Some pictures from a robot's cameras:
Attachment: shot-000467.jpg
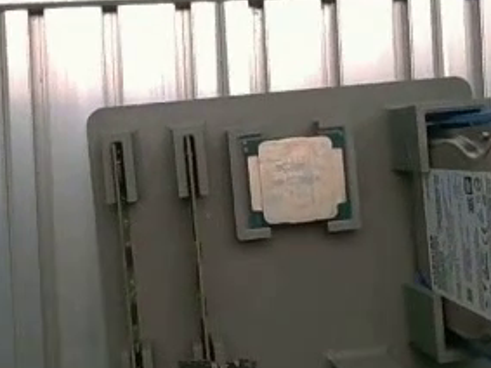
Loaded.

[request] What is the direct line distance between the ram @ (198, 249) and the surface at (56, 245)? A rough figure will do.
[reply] Just about 77 mm.
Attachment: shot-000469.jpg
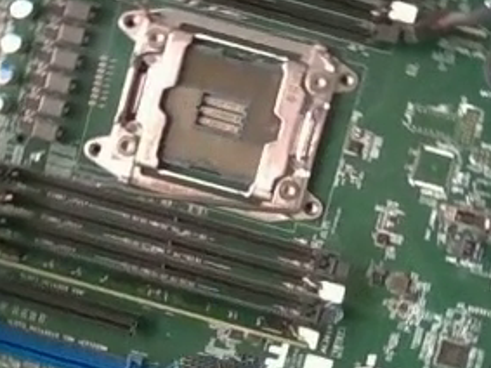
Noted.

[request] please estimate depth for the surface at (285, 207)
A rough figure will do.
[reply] Roughly 290 mm.
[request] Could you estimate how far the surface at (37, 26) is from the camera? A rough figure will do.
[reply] Maybe 282 mm.
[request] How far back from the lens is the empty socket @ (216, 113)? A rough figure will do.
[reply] Maybe 289 mm.
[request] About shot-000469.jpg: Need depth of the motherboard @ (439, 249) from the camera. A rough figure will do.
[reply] It's 301 mm away.
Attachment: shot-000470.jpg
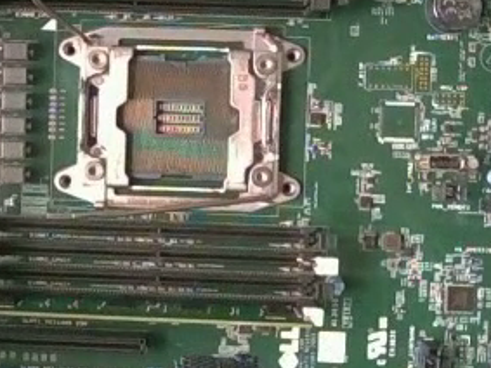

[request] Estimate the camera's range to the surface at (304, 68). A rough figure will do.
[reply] I'd estimate 292 mm.
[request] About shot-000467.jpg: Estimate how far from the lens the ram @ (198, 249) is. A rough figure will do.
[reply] Its depth is about 358 mm.
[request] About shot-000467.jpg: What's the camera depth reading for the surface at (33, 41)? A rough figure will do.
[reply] Depth: 363 mm.
